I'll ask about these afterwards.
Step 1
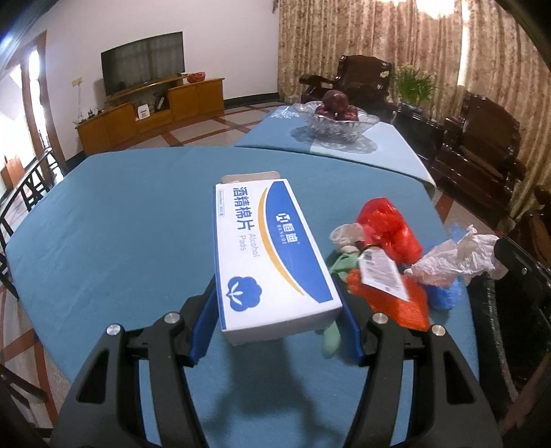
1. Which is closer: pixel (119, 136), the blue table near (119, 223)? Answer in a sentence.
Depth-wise, of pixel (119, 136) and the blue table near (119, 223), the nearer is the blue table near (119, 223).
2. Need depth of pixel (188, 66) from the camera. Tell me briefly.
The depth of pixel (188, 66) is 2.171 metres.
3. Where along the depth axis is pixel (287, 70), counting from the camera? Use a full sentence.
The distance from the camera to pixel (287, 70) comes out to 3.023 metres.
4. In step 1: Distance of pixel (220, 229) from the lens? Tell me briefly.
The camera is separated from pixel (220, 229) by 0.115 metres.
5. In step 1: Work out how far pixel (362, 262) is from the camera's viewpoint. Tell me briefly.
Pixel (362, 262) is at a depth of 0.197 metres.
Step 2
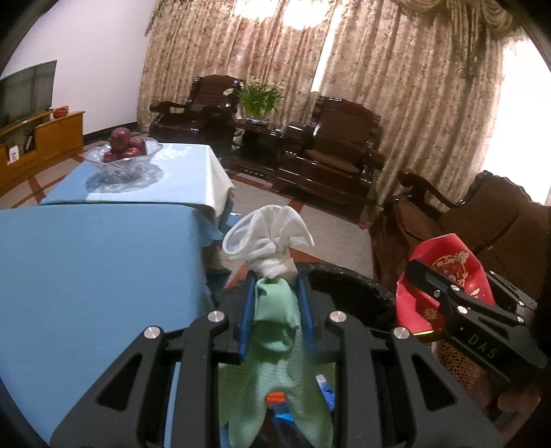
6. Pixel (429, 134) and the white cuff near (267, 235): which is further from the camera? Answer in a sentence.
Of pixel (429, 134) and the white cuff near (267, 235), the one farther from the camera is pixel (429, 134).
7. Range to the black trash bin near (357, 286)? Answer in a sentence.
The distance from the camera to the black trash bin near (357, 286) is 0.349 metres.
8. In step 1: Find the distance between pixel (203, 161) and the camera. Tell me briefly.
Pixel (203, 161) sits 0.478 metres from the camera.
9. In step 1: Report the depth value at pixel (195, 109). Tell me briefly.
In camera coordinates, pixel (195, 109) has a depth of 2.436 metres.
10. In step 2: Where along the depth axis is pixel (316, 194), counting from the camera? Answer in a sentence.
From where the picture was taken, pixel (316, 194) is about 1.733 metres away.
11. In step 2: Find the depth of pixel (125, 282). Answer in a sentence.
The estimated depth of pixel (125, 282) from the camera is 0.260 metres.
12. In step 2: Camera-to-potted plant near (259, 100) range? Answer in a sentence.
The depth at the potted plant near (259, 100) is 1.714 metres.
